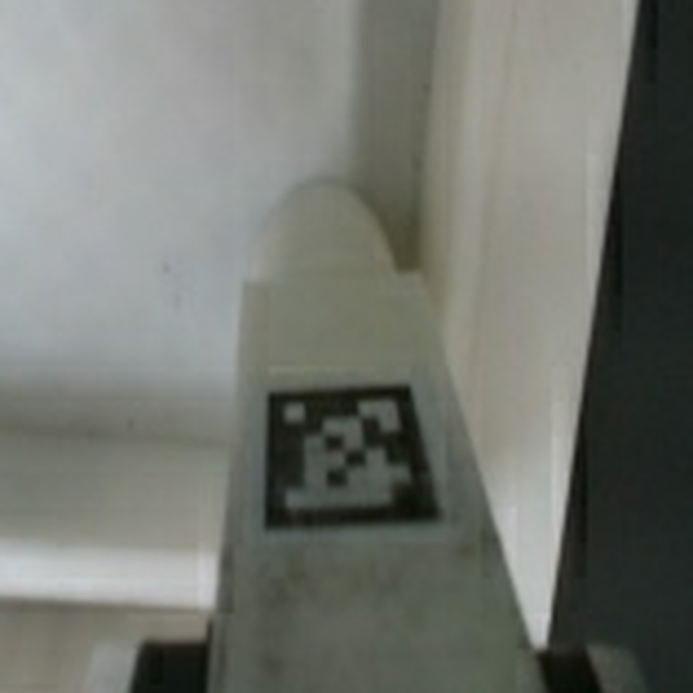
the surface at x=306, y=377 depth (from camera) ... 8.9 centimetres
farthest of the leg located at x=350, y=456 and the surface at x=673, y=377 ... The surface at x=673, y=377
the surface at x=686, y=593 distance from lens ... 17.8 centimetres
